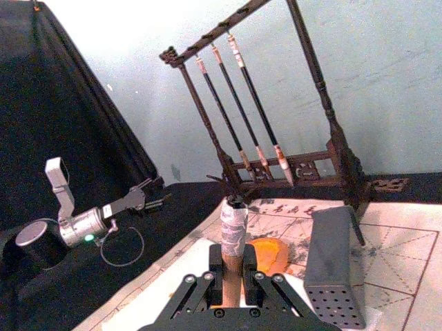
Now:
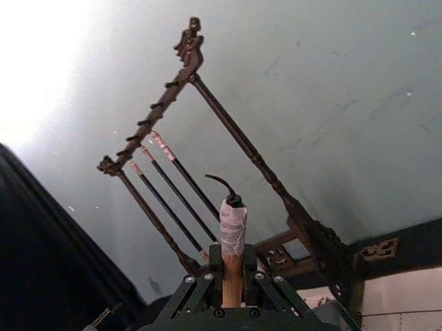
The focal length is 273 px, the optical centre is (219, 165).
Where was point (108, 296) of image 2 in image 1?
[134, 171]
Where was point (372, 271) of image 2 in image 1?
[378, 197]
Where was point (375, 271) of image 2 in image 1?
[380, 198]
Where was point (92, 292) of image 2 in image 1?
[121, 165]
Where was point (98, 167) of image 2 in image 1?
[160, 56]
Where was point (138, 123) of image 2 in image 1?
[218, 24]
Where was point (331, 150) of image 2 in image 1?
[383, 92]
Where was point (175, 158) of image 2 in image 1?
[244, 65]
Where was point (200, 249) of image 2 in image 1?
[240, 149]
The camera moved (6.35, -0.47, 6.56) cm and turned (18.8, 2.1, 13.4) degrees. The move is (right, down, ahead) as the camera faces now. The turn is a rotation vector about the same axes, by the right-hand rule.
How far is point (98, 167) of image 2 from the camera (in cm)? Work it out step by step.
In image 1: (160, 56)
Lens distortion: small
Without the rotation = (160, 56) rotated by (-18.8, -2.1, -13.4) degrees = (141, 166)
Disparity in x = 141 - 98 = 43 px
Pixels from centre = 141 - 219 = -78 px
Depth = (focal length · move right - pixels from centre · move ahead) / disparity = (273 · 6.35 - (-78) · 6.56) / 43 = (1733.55 - (-511.68)) / 43 = 2245.23 / 43 = 52.2 cm
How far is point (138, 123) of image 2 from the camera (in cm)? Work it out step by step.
In image 1: (218, 24)
Lens distortion: small
Without the rotation = (218, 24) rotated by (-18.8, -2.1, -13.4) degrees = (189, 128)
Disparity in x = 189 - 138 = 51 px
Pixels from centre = 189 - 219 = -30 px
Depth = (focal length · move right - pixels from centre · move ahead) / disparity = (273 · 6.35 - (-30) · 6.56) / 51 = (1733.55 - (-196.8)) / 51 = 1930.35 / 51 = 37.9 cm
